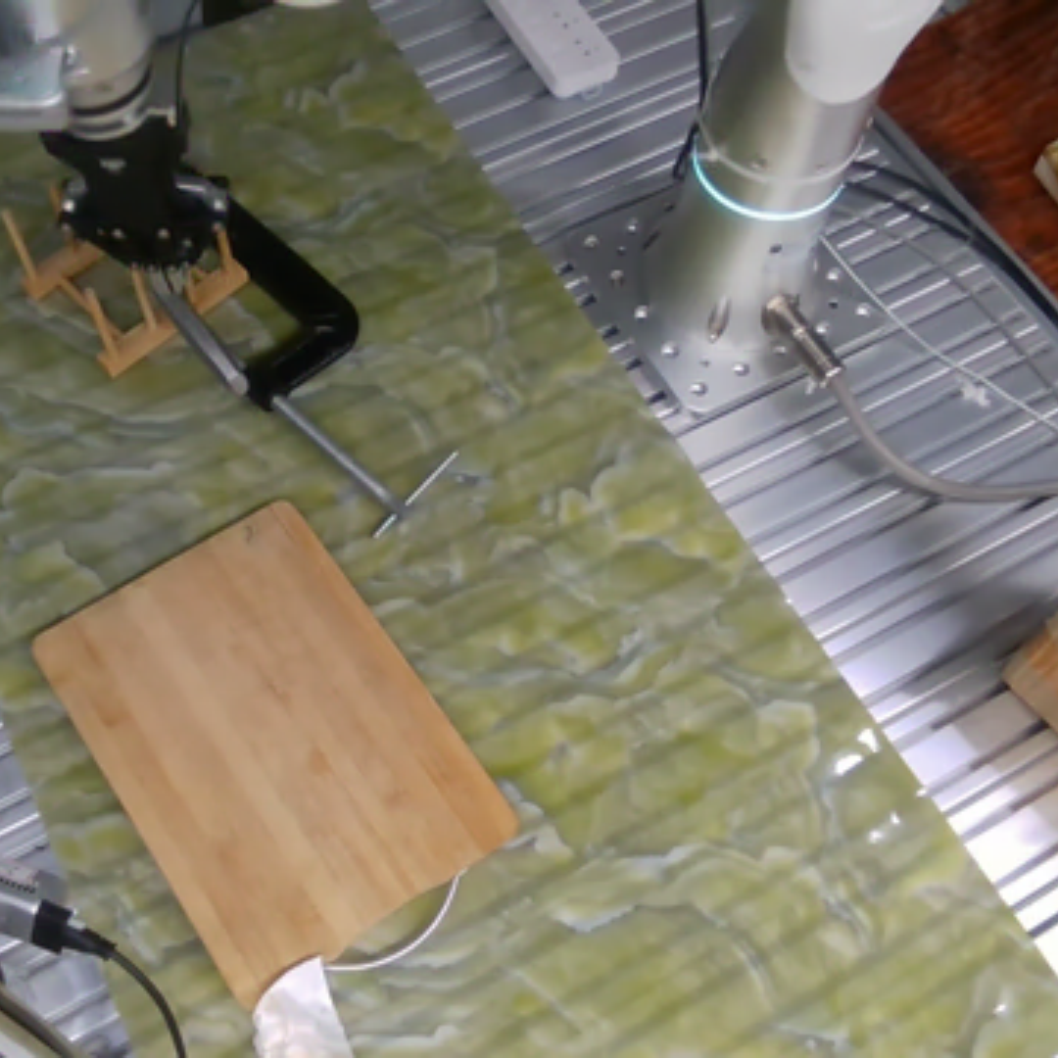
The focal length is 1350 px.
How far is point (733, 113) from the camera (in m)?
1.02
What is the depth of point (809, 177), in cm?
104.3
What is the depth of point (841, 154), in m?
1.04
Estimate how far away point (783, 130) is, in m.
1.00
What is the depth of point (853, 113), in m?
0.99
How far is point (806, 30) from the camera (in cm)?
90.5
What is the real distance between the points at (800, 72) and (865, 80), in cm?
5.3
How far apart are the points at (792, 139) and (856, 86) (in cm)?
6.0
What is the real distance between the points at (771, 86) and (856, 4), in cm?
9.8
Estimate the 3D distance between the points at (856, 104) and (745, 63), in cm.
8.6
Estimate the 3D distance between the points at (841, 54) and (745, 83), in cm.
8.4
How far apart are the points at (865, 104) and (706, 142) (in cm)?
12.7
